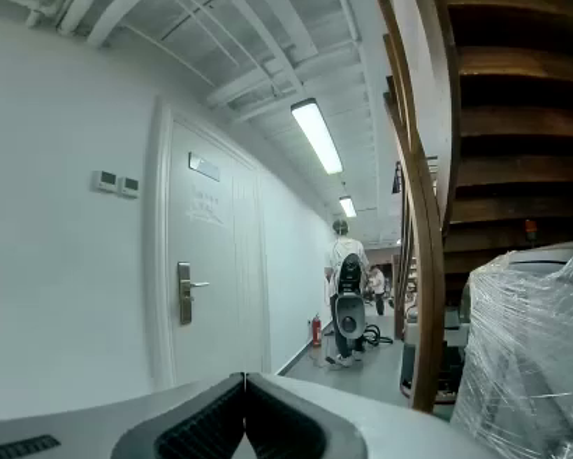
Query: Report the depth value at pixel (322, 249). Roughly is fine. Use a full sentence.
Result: Pixel (322, 249) has a depth from the camera of 176in.
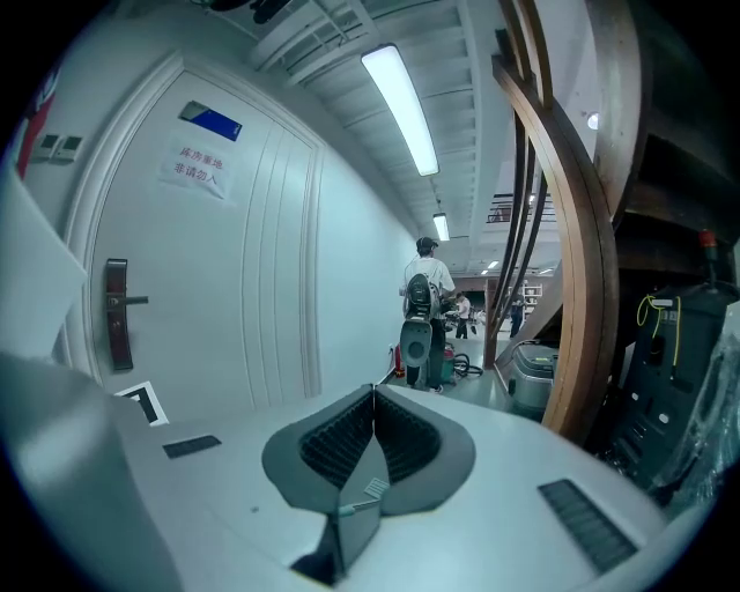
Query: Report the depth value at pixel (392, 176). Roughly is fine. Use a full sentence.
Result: Pixel (392, 176) has a depth from the camera of 89in.
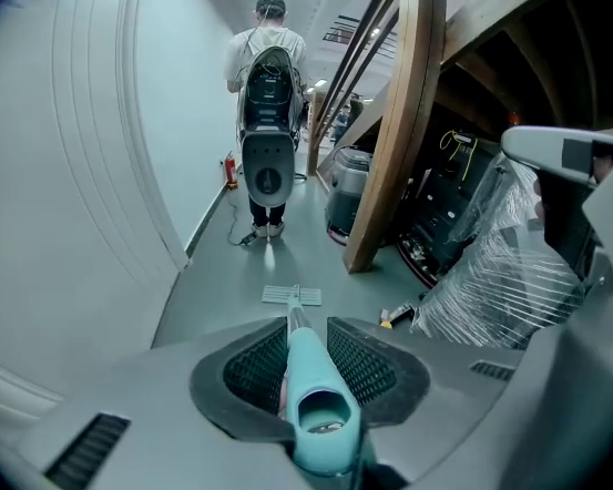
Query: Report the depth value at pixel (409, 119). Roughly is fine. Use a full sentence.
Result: Pixel (409, 119) has a depth from the camera of 24in.
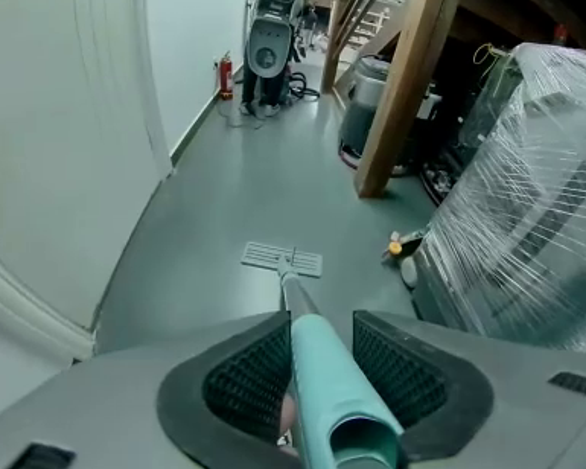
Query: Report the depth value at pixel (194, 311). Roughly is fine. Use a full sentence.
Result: Pixel (194, 311) has a depth from the camera of 40in.
